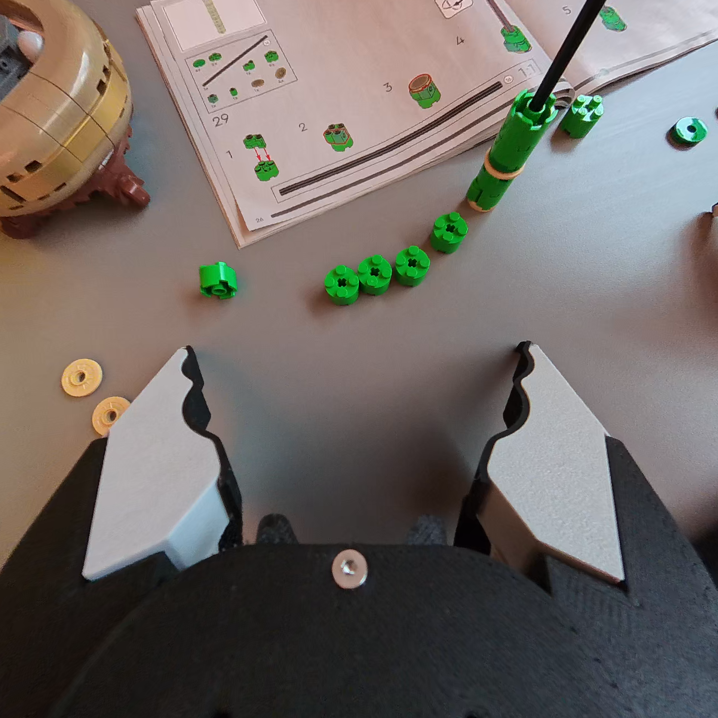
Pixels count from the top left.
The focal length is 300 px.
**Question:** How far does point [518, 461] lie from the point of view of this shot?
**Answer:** About 7.2 centimeters

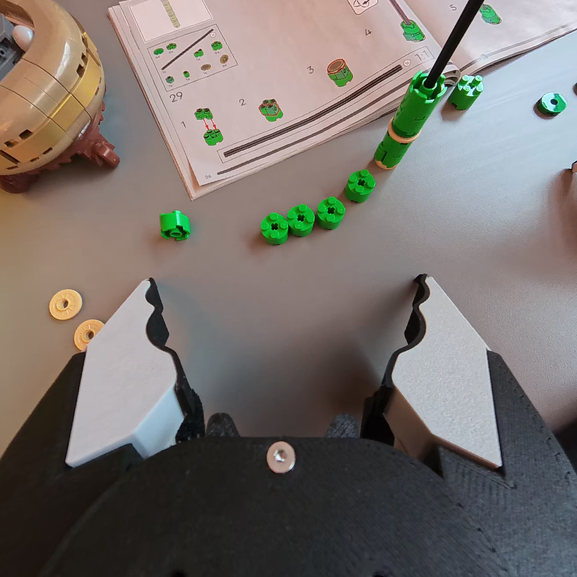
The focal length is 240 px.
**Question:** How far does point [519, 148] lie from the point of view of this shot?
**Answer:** About 15.6 centimeters

